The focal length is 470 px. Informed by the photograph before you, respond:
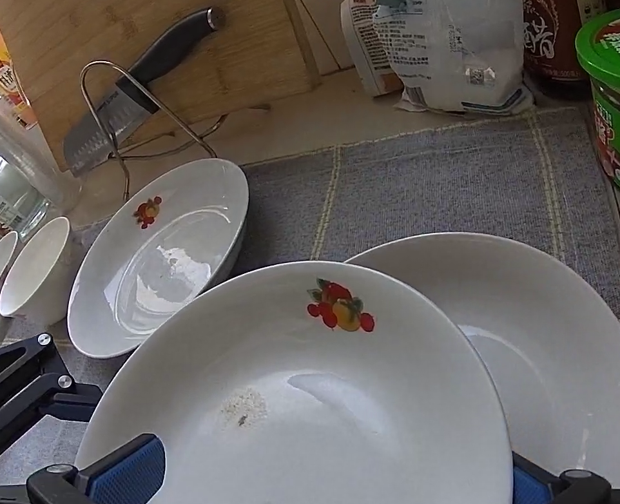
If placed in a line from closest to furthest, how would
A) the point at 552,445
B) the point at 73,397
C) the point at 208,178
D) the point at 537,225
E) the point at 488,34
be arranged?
the point at 552,445, the point at 73,397, the point at 537,225, the point at 488,34, the point at 208,178

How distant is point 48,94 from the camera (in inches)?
18.20

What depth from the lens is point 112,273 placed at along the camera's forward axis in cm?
39.6

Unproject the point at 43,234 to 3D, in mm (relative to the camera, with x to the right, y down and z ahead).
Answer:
(-277, -28, 447)

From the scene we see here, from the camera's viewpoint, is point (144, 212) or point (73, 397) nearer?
point (73, 397)

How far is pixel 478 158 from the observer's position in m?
0.29

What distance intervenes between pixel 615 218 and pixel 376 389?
0.559 ft

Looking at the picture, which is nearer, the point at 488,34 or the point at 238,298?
the point at 238,298

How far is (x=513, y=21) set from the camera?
9.73 inches

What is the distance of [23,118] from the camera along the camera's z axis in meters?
0.59

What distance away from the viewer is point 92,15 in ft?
1.24

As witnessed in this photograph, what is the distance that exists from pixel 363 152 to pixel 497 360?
0.20 metres

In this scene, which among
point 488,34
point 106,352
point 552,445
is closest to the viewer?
point 552,445

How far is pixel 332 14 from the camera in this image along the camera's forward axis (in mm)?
403

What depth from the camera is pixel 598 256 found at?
211mm

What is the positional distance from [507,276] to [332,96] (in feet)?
0.91

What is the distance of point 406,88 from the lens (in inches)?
13.46

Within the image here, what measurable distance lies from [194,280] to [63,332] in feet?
0.56

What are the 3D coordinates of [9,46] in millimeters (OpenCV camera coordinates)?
(-347, -258, 446)

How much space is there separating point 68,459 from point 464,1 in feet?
1.36

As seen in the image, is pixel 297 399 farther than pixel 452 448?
Yes

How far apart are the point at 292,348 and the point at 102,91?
36.6 centimetres

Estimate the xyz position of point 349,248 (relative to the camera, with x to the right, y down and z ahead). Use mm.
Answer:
(24, -2, 295)
